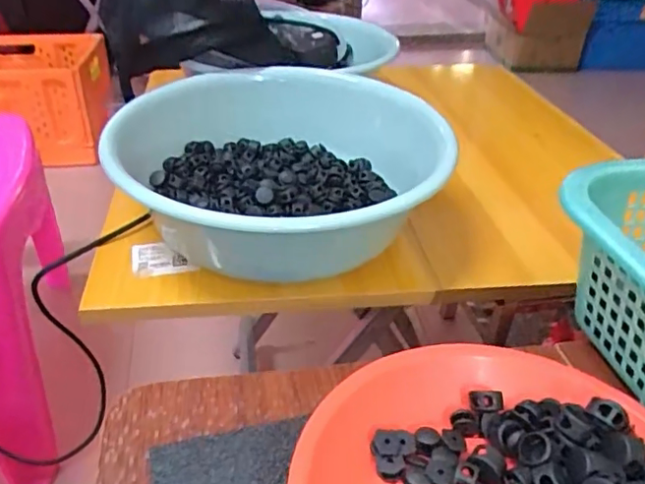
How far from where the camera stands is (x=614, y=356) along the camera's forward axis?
1.189 ft

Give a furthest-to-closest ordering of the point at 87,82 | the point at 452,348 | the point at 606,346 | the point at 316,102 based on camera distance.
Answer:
the point at 87,82
the point at 316,102
the point at 606,346
the point at 452,348

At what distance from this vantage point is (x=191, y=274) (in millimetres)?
489

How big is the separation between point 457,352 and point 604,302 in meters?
0.102

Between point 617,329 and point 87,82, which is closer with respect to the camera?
point 617,329

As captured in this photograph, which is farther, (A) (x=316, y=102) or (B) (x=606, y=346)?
(A) (x=316, y=102)

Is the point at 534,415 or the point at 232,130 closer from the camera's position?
the point at 534,415

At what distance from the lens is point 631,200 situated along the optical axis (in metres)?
0.397

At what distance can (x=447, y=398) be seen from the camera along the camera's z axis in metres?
0.320

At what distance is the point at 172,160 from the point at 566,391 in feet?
1.309

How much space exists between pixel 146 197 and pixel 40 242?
18.85 inches

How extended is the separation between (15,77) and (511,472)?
1.742m

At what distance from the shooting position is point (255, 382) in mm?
348

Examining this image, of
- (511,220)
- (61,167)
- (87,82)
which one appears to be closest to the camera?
(511,220)

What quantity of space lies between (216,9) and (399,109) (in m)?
0.248

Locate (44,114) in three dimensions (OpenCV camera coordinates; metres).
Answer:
(-0.784, -0.360, 1.577)

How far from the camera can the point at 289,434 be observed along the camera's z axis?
0.307m

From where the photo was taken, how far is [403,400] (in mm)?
312

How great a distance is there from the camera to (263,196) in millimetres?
518

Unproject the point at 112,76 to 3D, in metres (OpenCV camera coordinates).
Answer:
(-0.604, -0.477, 1.619)

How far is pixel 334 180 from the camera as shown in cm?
55.6

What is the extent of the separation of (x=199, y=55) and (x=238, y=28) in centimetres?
5.5

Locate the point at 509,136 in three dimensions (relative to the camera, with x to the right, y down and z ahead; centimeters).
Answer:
(40.6, -23.0, 127.7)
